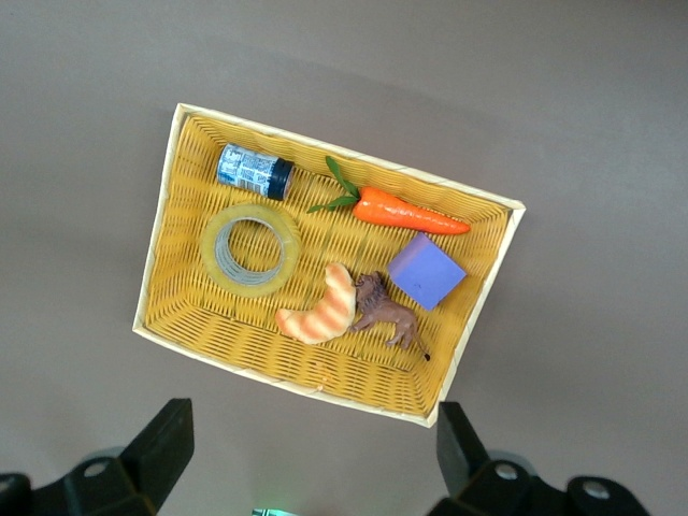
**Question:** Work out how far the point at (399, 33) is from the camera's viewpoint.
**Answer:** 18.7 inches

**Question:** Please estimate how far the point at (399, 33) lies from the point at (485, 389).
**Answer:** 18.3 inches

**Question:** Which is nearer to the camera, would you say: the point at (194, 153) or the point at (485, 389)?
**Answer:** The point at (194, 153)

